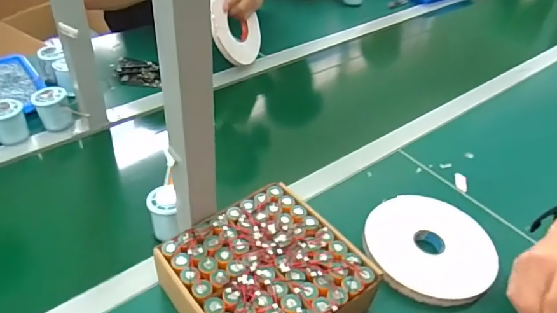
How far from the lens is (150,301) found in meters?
0.511

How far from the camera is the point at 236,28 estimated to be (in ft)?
3.226

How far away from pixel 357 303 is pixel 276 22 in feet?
3.468

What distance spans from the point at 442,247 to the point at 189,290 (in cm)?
35.8

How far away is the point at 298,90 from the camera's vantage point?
1715 millimetres

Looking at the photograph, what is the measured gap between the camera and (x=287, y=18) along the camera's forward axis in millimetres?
1356

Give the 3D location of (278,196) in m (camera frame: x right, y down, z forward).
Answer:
(-0.001, 0.053, 0.574)

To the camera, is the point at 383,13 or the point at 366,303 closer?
the point at 366,303

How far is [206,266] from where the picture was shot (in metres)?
0.482

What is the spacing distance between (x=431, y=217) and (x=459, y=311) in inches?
5.23

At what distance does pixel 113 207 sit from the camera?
56.59 inches

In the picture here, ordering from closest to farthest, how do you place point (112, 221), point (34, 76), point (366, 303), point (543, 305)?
1. point (543, 305)
2. point (366, 303)
3. point (34, 76)
4. point (112, 221)

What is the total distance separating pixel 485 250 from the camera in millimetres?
606

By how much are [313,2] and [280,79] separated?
389 mm

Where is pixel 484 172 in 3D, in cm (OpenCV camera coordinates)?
(41.9, 3.4, 93.8)

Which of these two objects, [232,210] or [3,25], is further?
[3,25]

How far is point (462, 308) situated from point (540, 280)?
0.508 feet

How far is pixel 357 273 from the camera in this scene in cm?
49.4

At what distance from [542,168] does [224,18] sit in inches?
26.75

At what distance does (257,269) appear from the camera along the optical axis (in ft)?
1.579

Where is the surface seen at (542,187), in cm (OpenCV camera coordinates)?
(49.5, 5.9, 87.0)

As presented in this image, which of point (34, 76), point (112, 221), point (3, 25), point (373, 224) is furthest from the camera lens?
point (3, 25)

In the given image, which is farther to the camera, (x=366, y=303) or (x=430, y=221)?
(x=430, y=221)
